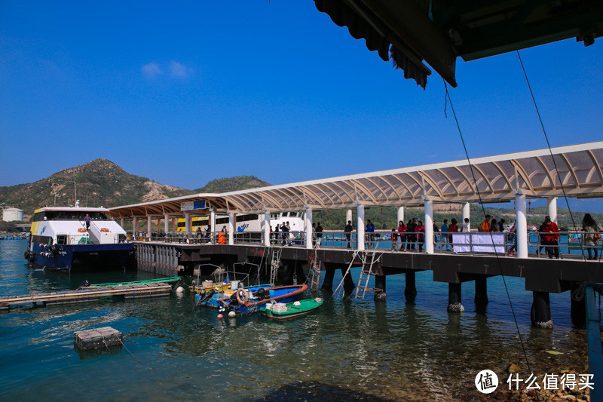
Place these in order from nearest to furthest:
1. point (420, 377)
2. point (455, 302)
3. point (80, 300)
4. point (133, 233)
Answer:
1. point (420, 377)
2. point (455, 302)
3. point (80, 300)
4. point (133, 233)

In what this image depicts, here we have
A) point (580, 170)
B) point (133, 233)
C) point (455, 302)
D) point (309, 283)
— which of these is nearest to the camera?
point (580, 170)

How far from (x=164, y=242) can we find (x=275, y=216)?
11.7 m

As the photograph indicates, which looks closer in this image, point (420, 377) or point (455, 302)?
point (420, 377)

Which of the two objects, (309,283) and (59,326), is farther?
(309,283)

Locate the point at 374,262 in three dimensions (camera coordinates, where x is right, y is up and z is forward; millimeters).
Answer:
(3790, -3148, 19812)

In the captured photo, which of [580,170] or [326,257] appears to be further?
[326,257]

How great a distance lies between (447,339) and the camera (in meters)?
14.2

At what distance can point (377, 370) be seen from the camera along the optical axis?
36.7 ft

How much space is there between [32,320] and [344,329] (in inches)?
555

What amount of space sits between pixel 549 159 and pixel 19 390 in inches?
742

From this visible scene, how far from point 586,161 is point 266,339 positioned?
44.3 feet

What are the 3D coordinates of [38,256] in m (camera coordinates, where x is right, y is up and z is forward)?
(-27.75, -5.89, 40.59)

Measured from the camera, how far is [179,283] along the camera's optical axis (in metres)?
29.3

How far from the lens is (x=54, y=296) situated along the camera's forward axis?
2064 cm

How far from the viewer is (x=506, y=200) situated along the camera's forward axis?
17.3 m

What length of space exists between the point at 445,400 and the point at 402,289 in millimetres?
18618

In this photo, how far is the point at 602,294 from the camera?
5551mm

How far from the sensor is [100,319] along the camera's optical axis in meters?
17.9

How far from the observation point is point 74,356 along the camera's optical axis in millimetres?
12930

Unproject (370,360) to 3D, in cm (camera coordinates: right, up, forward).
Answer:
(217, -502, 1207)

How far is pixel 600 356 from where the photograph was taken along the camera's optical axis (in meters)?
5.03

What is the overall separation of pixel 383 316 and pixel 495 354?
6.29 meters
